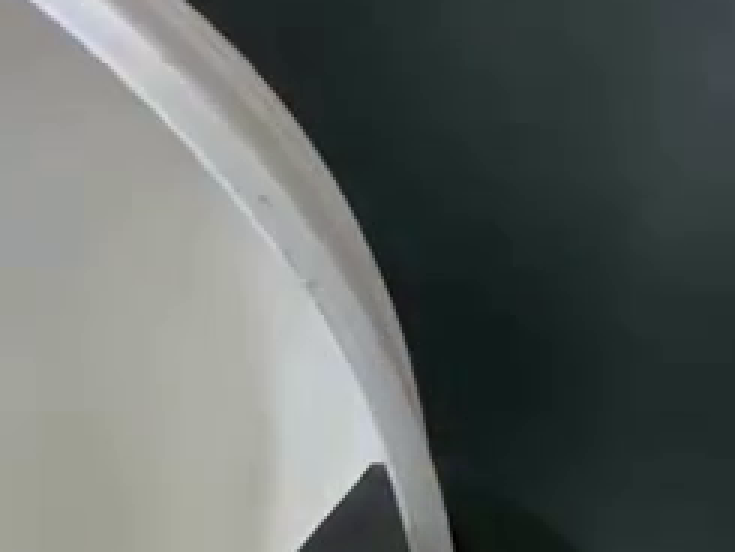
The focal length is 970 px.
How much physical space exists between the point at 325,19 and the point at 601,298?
13.0cm

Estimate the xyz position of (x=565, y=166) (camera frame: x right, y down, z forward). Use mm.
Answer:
(62, -34, 312)

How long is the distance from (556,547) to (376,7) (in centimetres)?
26.8

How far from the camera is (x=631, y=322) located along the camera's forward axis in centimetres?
30.8

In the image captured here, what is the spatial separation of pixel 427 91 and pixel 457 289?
6.5 cm

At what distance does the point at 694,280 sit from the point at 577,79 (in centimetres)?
7.2

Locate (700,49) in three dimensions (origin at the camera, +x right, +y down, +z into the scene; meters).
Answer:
(0.101, -0.068, 0.302)

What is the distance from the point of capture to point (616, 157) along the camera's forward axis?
0.308 m

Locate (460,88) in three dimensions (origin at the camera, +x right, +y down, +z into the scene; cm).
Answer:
(3.0, -6.0, 32.0)

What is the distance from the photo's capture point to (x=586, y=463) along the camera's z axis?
31.3cm

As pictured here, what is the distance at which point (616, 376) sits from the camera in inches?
12.19

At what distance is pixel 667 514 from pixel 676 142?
0.116 m

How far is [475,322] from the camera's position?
0.320 meters

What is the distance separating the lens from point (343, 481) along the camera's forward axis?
111mm

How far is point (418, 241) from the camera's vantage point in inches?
12.76

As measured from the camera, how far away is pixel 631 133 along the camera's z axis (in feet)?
1.008

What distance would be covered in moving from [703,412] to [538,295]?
62mm

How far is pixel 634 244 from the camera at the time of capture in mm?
308
